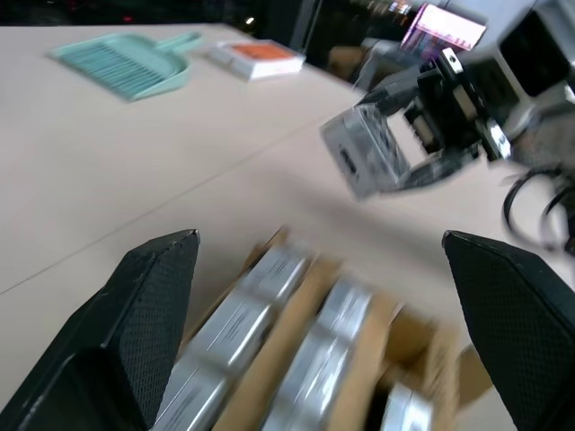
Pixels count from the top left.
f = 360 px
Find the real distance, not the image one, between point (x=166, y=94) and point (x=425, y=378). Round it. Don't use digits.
Forty-four centimetres
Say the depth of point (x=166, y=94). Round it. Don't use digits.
Forty-seven centimetres
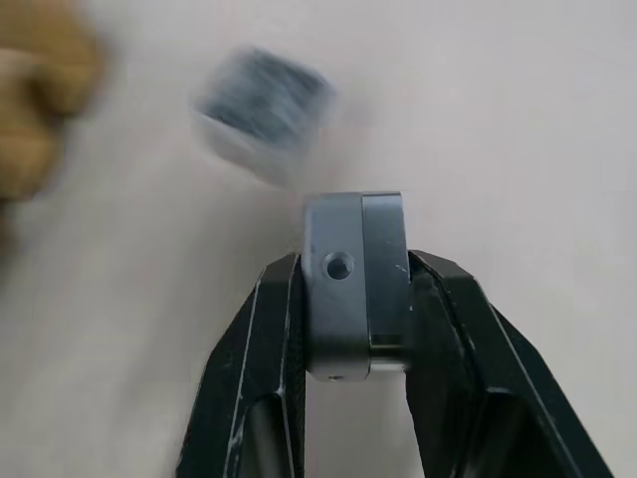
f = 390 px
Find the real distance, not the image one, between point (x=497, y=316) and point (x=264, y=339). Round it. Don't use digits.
Four centimetres
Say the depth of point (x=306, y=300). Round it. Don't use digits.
Eight centimetres
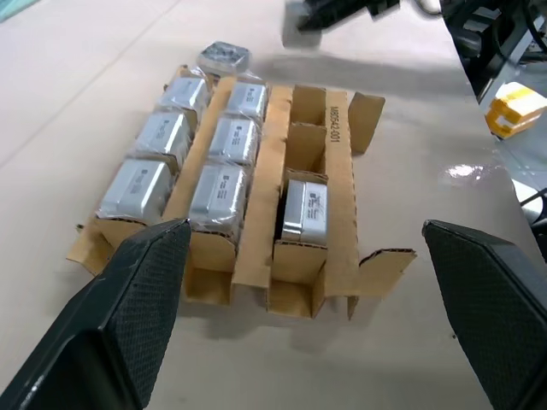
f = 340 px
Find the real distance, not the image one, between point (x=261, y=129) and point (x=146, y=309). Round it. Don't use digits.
Seventeen centimetres
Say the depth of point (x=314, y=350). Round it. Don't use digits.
Seventeen centimetres
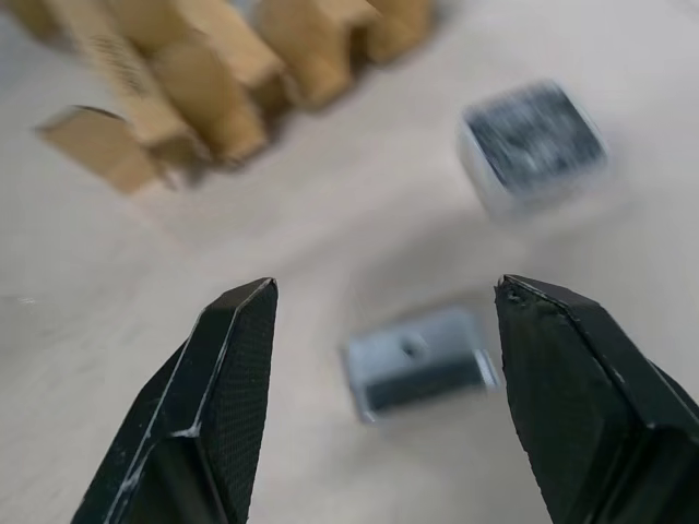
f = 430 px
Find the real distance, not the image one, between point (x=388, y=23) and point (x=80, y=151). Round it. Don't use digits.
Fourteen centimetres
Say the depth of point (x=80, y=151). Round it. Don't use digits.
Seventeen centimetres
